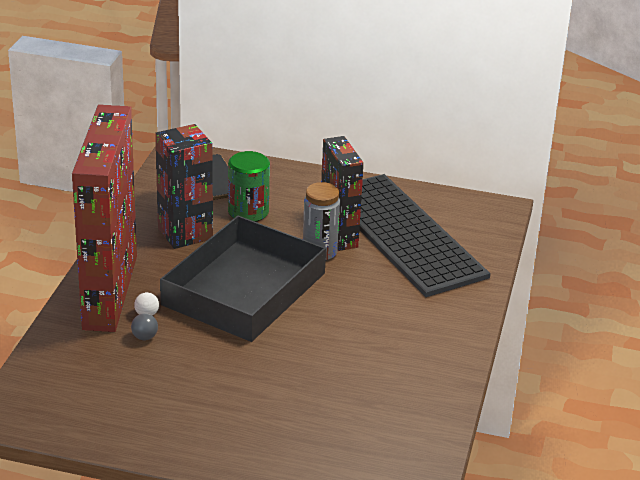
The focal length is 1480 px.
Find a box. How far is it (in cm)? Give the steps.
Pixel: (105, 217)
Endpoints: (100, 105), (109, 331)
Size in the image = sqrt((109 - 100)**2 + (331 - 105)**2) = 226 px
True size ~ 36.3 cm
Depth = focal length * true size / size in the image = 1480 * 36.3 / 226 = 237.7 cm
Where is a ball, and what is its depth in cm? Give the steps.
Pixel: (144, 326)
Endpoints: (131, 326), (157, 326)
Size in the image = 157 - 131 = 26 px
True size ~ 4.1 cm
Depth = focal length * true size / size in the image = 1480 * 4.1 / 26 = 233.4 cm
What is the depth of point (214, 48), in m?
2.935
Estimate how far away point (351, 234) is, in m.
2.589
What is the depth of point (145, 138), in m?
4.307
